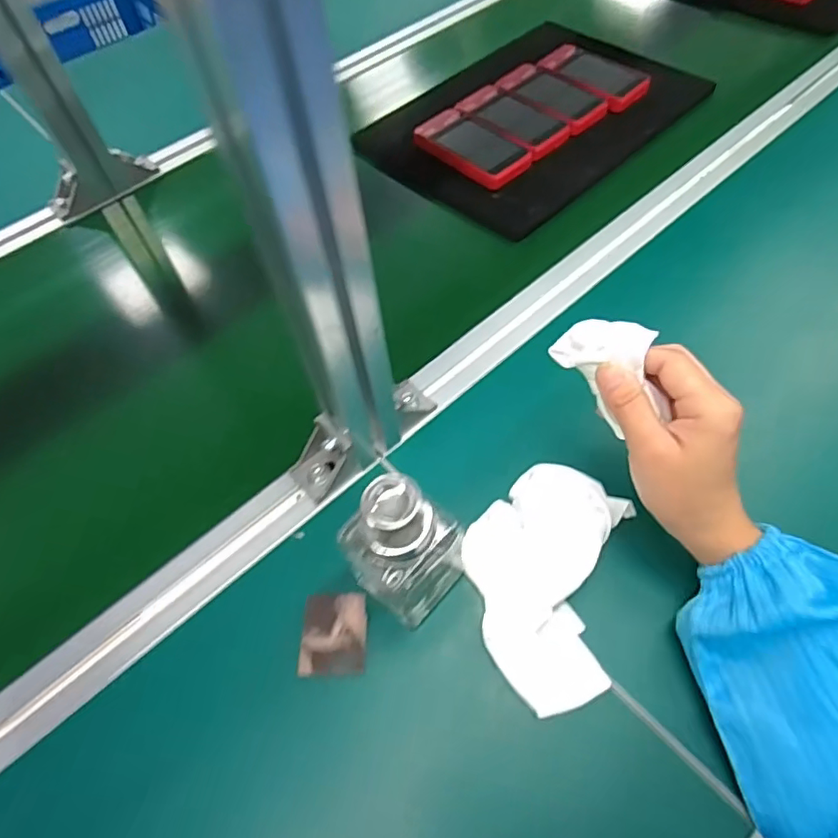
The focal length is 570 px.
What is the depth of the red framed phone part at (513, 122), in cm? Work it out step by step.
Endpoints: (473, 93), (556, 148)
True size ≈ 10.8 cm
Size in pixels = √((556 - 473)² + (148 - 93)²) = 100 px
Distance = focal length × true size / size in pixels = 570 × 10.8 / 100 = 61.6 cm
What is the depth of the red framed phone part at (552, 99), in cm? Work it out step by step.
Endpoints: (514, 69), (596, 122)
True size ≈ 10.7 cm
Size in pixels = √((596 - 514)² + (122 - 69)²) = 98 px
Distance = focal length × true size / size in pixels = 570 × 10.7 / 98 = 62.2 cm
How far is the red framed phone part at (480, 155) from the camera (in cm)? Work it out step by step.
Endpoints: (424, 122), (516, 178)
True size ≈ 11.2 cm
Size in pixels = √((516 - 424)² + (178 - 122)²) = 108 px
Distance = focal length × true size / size in pixels = 570 × 11.2 / 108 = 59.1 cm
